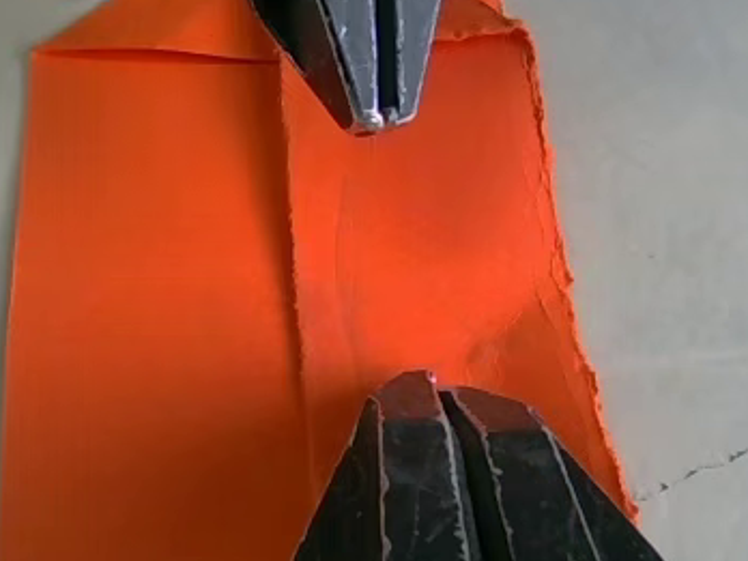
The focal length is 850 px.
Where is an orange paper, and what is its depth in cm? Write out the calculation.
Pixel: (235, 263)
Endpoints: (13, 294), (548, 178)
Size in pixels = sqrt((548 - 13)^2 + (294 - 178)^2) = 547 px
True size: about 7.4 cm
Distance = focal length * true size / size in pixels = 850 * 7.4 / 547 = 11.5 cm
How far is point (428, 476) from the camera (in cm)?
7.2
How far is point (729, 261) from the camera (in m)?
0.122
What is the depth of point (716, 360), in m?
0.114
